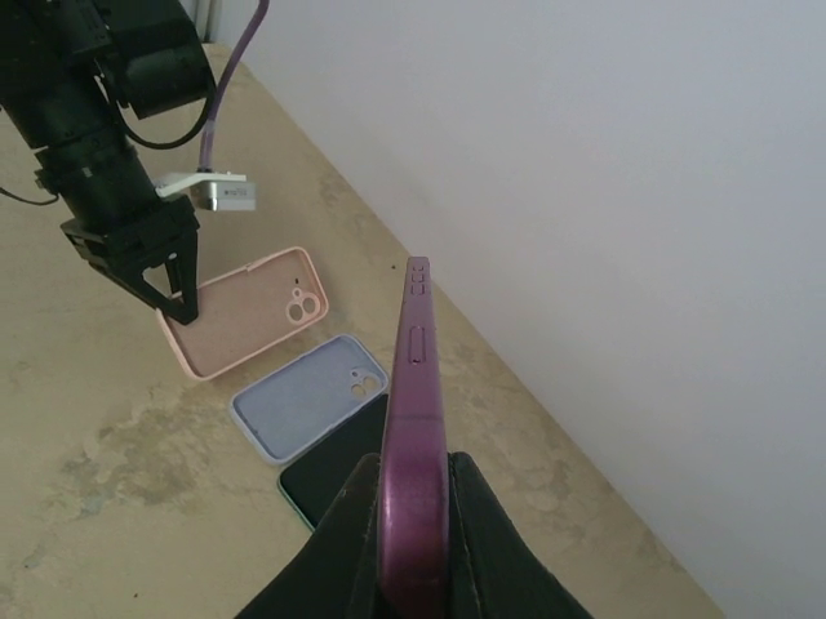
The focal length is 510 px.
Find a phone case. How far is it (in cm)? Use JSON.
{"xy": [256, 306], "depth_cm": 46.8}
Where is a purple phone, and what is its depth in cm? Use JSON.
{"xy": [414, 450], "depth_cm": 7.5}
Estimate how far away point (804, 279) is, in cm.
39.4
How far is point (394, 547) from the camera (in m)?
0.065
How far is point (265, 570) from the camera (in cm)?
38.0
